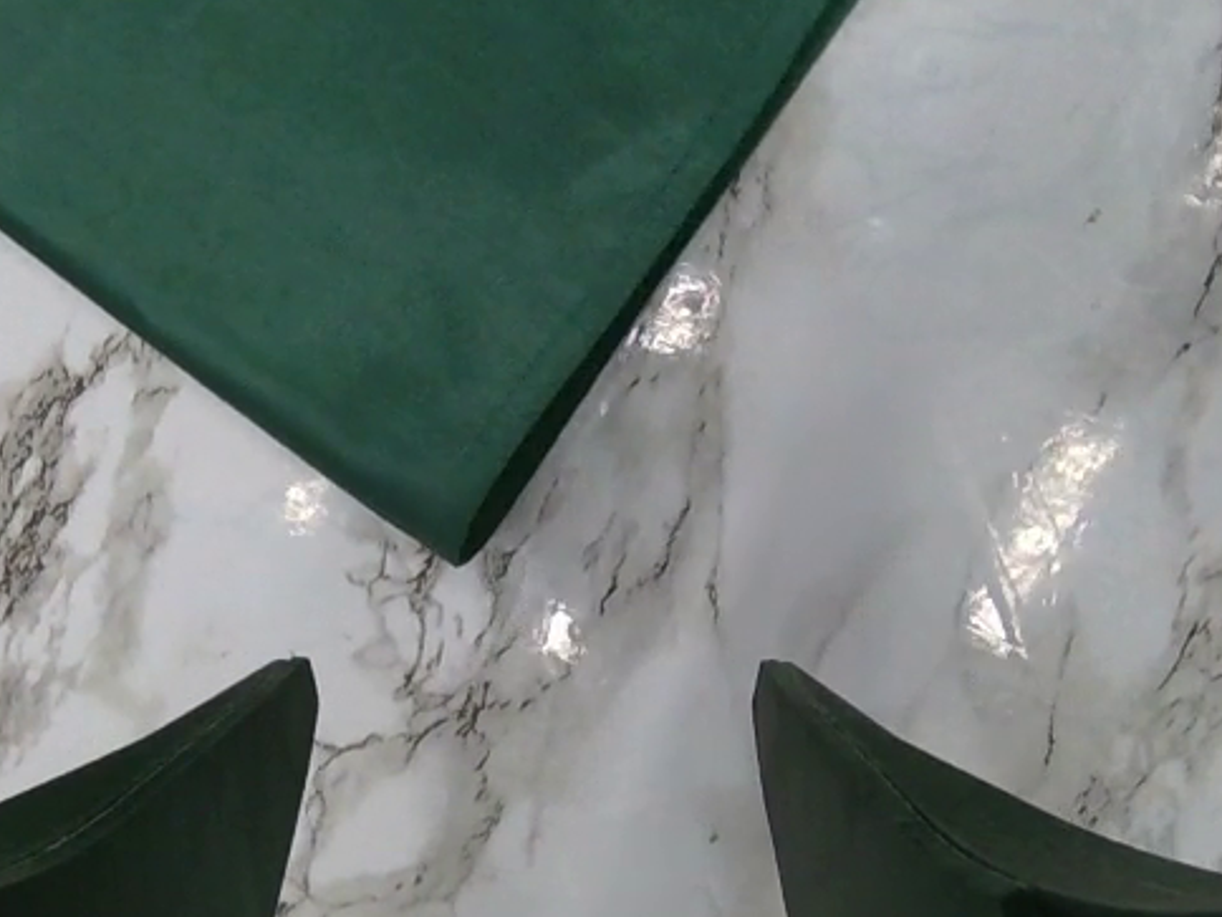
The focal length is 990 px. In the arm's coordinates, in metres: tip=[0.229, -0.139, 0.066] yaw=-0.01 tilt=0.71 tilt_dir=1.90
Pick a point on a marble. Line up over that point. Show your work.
Marble: pixel (985, 428)
Going straight down, the gripper lands at: (617, 598)
Error right in the picture: about 0.067 m
Error up in the picture: about 0.036 m
Picture right, in the arm's axes = (cos(yaw), sin(yaw)) = (cos(-0.01), sin(-0.01)) = (1.000, -0.010)
Picture up, in the arm's axes = (-sin(yaw), cos(yaw)) = (0.010, 1.000)
Move = error right * picture right + error up * picture up = 0.067 * (1.000, -0.010) + 0.036 * (0.010, 1.000) = (0.067, 0.035) m
Target = tip + move = (0.229, -0.139) + (0.067, 0.035) = (0.296, -0.104) m
Length of the move = sqrt(0.067^2 + 0.035^2) = 0.076 m
Lined up before moving (within 0.02 m)? 0.076 >= 0.02, so no
